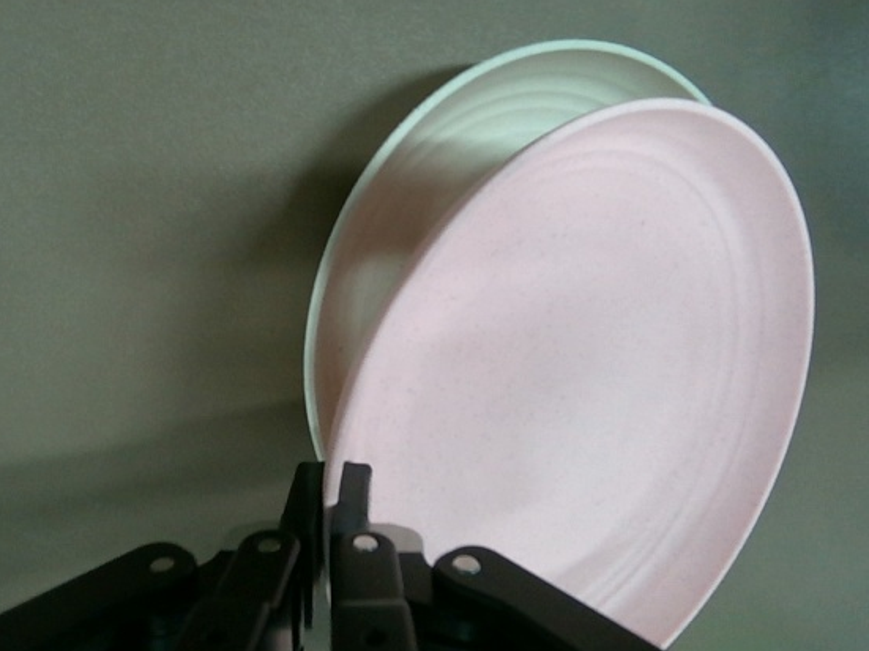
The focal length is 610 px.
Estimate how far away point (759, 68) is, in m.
0.256
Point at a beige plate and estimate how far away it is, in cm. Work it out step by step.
Position in the image: (489, 115)
Edge pixels: (305, 342), (625, 47)
Span in pixels = √((625 − 305)² + (342 − 47)²) = 435 px
Real span ≈ 14.9 cm
Distance = focal length × real span ÷ span in pixels = 610 × 14.9 ÷ 435 = 20.9 cm
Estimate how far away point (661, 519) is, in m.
0.221
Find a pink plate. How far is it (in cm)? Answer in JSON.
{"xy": [600, 366], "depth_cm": 19.0}
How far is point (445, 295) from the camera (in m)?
0.161
